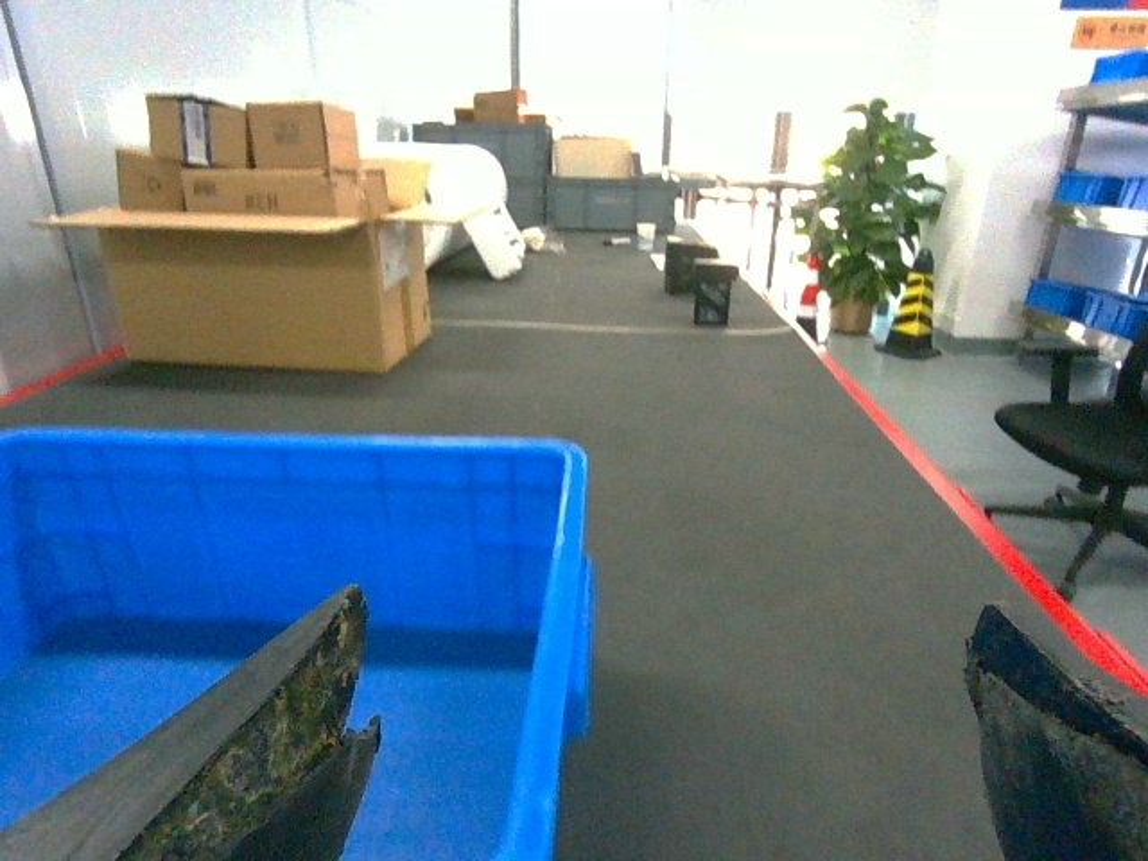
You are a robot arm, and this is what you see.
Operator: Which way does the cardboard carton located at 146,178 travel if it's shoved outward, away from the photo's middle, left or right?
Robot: Left.
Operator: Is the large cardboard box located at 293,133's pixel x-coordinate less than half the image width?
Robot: Yes.
